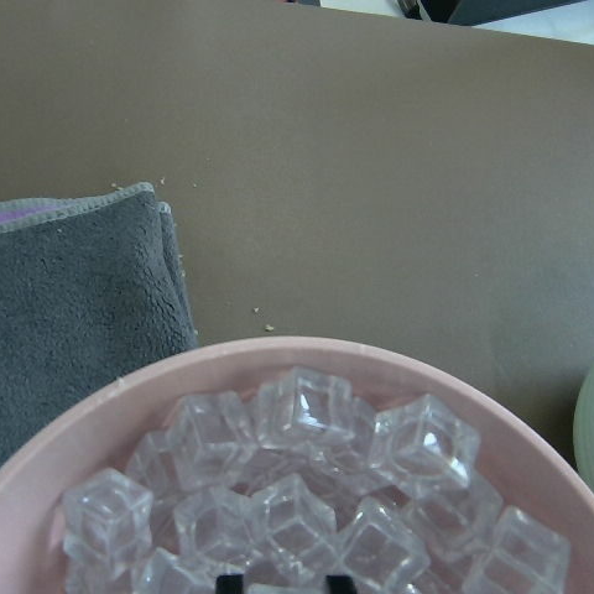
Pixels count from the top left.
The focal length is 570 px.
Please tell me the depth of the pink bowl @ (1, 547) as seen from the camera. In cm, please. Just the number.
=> 15.5
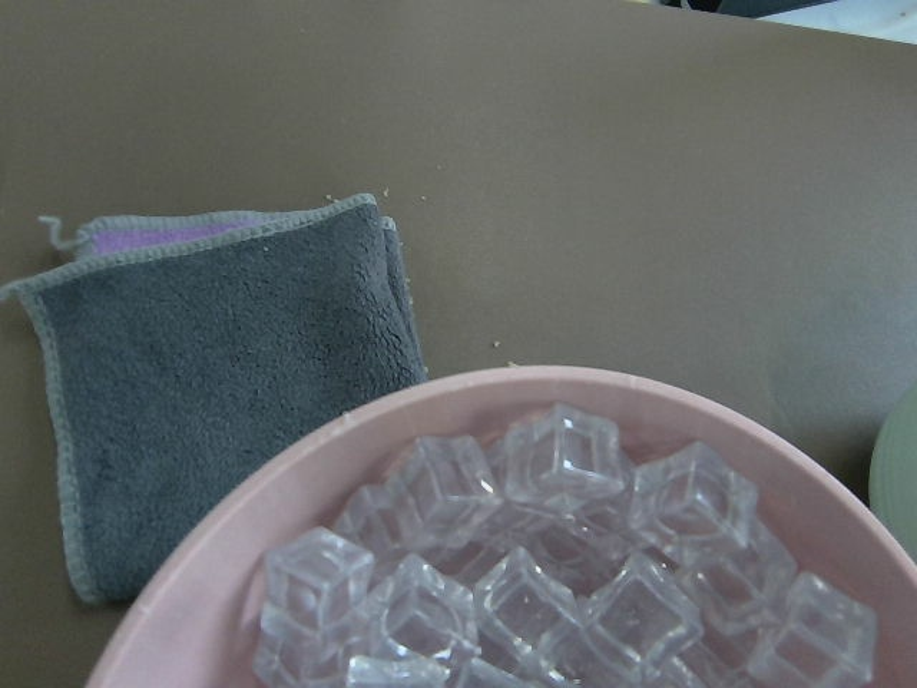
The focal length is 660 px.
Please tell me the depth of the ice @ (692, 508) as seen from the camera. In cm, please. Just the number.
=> 16.4
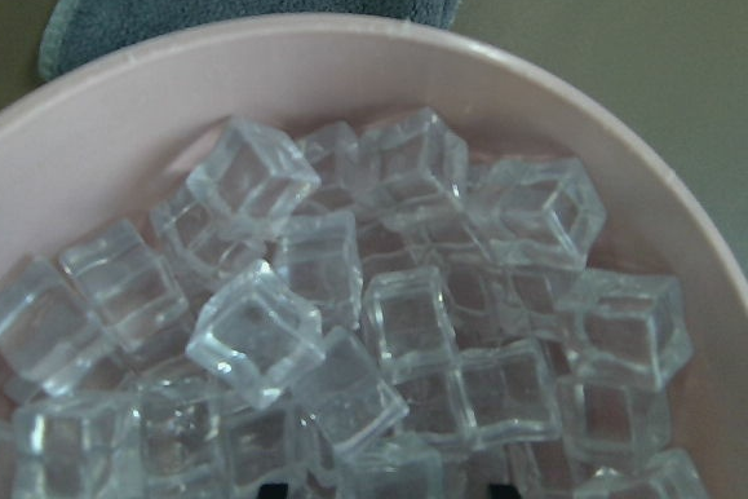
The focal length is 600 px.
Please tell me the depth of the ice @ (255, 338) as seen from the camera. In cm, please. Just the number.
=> 15.2
